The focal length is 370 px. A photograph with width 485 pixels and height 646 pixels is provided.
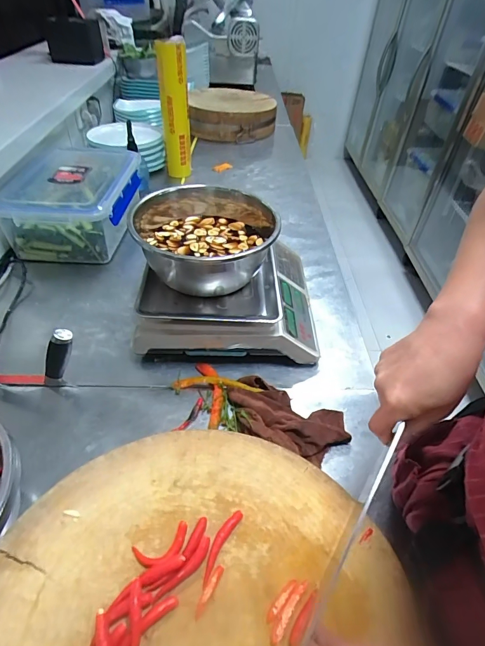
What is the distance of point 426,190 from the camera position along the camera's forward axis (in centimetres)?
244.5

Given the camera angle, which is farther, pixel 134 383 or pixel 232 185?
pixel 232 185

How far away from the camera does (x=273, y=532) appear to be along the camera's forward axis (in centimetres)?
38.3

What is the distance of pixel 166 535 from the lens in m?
0.379

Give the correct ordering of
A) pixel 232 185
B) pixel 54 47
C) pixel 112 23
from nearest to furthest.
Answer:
pixel 232 185, pixel 54 47, pixel 112 23

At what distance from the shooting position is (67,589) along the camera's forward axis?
1.111 feet

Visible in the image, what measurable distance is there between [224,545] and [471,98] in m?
2.583

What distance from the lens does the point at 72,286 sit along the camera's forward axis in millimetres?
846

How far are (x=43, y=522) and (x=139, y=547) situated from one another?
101 millimetres

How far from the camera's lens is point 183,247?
66.9cm

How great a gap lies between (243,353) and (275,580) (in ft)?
1.200

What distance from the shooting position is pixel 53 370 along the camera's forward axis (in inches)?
23.80

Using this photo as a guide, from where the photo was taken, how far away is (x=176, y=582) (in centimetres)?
34.8

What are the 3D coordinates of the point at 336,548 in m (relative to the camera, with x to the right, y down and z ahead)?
(0.093, 0.223, 0.366)

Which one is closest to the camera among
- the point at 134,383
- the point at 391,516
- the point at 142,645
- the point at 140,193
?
the point at 142,645

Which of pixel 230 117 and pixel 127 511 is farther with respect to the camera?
pixel 230 117

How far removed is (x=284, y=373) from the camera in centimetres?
67.7

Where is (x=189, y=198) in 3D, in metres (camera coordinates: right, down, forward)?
(-0.113, -0.265, 0.787)

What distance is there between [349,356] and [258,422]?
0.868ft

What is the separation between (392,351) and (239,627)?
0.930ft

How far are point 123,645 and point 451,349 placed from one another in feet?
1.211

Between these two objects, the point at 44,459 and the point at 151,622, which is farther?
the point at 44,459

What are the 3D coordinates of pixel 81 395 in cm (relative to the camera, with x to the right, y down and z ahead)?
(-26.9, 12.1, 61.9)
